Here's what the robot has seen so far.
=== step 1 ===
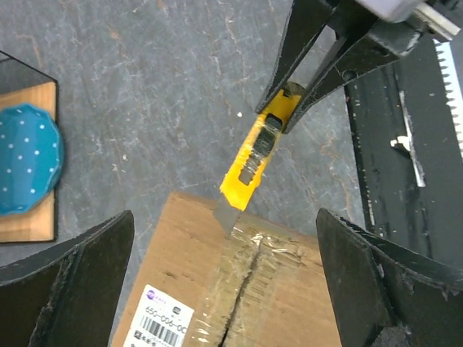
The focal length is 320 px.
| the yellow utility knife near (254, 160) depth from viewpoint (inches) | 9.0 |
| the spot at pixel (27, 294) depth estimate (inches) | 2.8 |
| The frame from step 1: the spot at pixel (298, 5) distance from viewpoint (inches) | 6.4 |
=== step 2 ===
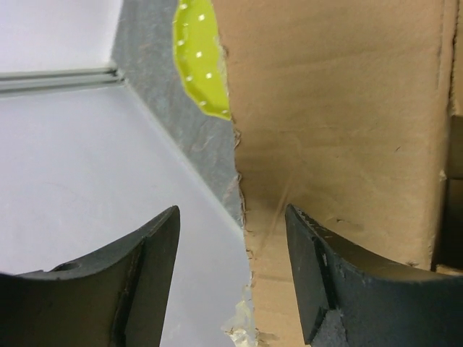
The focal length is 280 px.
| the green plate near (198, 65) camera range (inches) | 16.8 |
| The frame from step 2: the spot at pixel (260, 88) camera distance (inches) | 5.4 |
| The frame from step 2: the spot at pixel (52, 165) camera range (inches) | 18.7 |
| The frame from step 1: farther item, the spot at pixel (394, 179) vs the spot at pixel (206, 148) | spot at pixel (206, 148) |
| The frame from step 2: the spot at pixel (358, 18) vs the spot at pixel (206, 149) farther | spot at pixel (206, 149) |
